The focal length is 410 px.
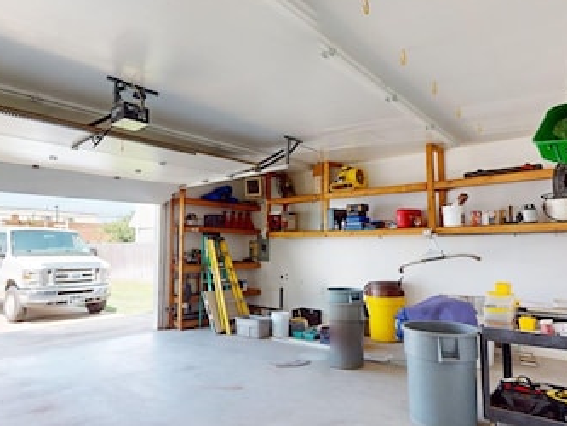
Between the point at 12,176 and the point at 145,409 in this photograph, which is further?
the point at 12,176

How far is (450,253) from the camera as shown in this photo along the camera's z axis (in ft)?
21.0

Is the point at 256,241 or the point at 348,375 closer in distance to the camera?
the point at 348,375

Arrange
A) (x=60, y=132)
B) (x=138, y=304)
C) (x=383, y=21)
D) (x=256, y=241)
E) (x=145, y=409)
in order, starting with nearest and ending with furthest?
(x=383, y=21), (x=145, y=409), (x=60, y=132), (x=256, y=241), (x=138, y=304)

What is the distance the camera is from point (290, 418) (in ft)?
10.9

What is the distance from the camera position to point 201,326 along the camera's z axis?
24.5ft

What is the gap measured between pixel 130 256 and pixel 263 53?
12732mm

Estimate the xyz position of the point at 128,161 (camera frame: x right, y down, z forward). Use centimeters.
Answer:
(-212, -70, 535)

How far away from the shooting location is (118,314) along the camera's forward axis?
8.46 metres

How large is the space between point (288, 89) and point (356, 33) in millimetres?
1107

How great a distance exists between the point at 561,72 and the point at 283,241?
5292mm

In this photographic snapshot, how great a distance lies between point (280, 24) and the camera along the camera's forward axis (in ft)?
9.28

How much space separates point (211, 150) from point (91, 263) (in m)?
3.92

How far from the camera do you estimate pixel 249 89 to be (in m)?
3.98

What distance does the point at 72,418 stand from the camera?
318cm

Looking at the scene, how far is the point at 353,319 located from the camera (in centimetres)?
488

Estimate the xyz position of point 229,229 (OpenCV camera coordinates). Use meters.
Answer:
(-1.10, 0.31, 7.87)

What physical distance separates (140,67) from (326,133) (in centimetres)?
289

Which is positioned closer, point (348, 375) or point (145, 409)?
point (145, 409)

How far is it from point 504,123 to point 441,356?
3.48 m

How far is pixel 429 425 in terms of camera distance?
3.13 meters

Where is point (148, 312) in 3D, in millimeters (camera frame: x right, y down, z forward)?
(-3007, 2191, 8751)

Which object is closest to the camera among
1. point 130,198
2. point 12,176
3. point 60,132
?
point 60,132
